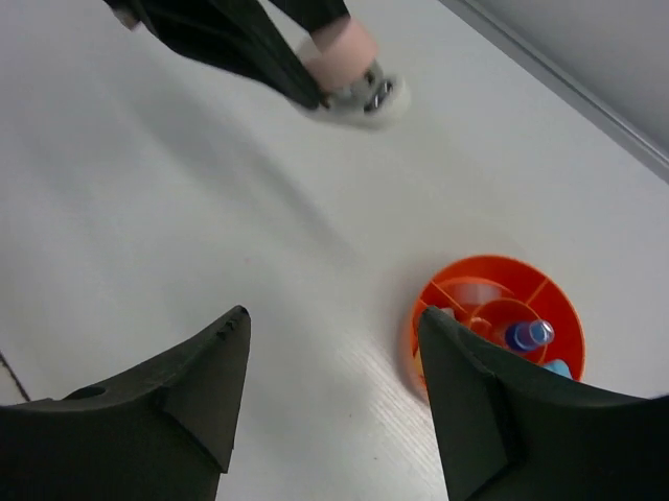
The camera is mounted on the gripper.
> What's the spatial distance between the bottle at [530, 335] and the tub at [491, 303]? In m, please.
around 0.047 m
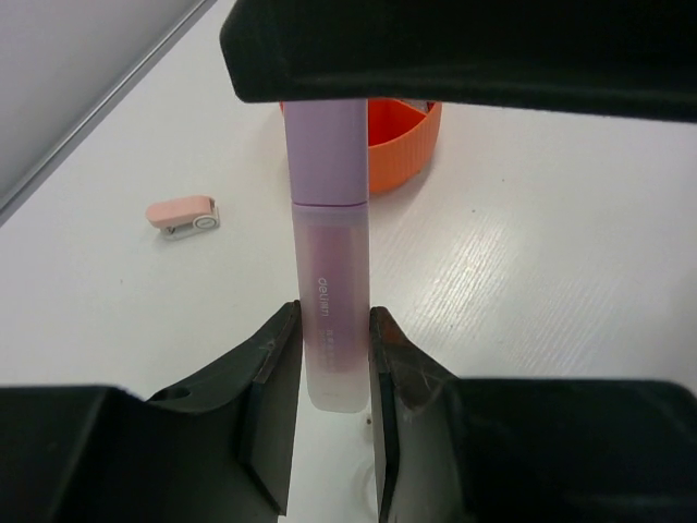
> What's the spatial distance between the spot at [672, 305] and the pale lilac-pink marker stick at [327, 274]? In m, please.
around 0.366 m
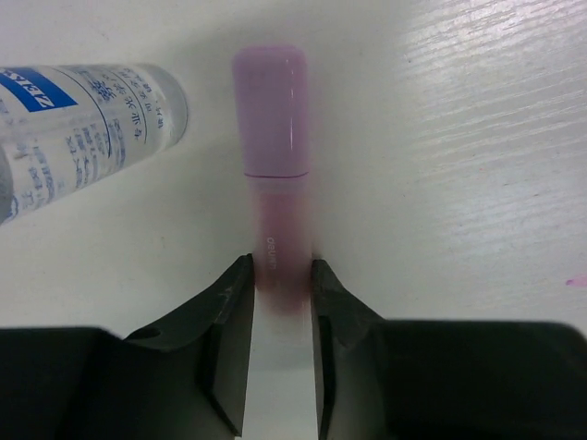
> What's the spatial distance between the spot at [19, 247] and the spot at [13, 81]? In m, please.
around 0.128 m
